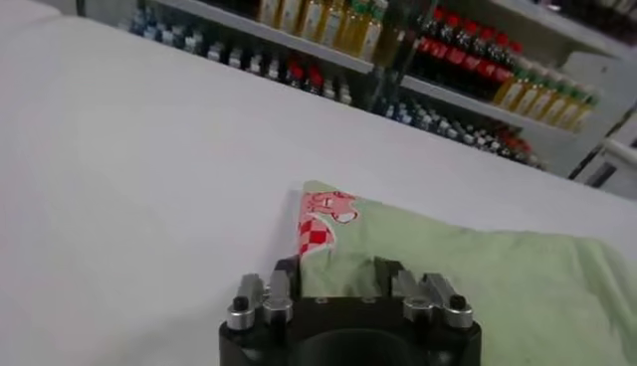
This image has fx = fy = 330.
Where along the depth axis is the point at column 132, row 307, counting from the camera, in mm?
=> 177 mm or so.
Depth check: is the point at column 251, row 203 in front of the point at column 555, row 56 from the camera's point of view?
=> yes
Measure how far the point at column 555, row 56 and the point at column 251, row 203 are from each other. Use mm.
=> Somewhere around 1874 mm.
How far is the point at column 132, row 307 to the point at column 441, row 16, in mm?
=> Straight line: 1296 mm.
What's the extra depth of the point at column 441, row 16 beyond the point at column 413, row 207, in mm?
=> 792 mm.
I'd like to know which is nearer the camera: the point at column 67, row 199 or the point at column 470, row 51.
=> The point at column 67, row 199 is in front.
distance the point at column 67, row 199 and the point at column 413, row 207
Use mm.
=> Around 305 mm.
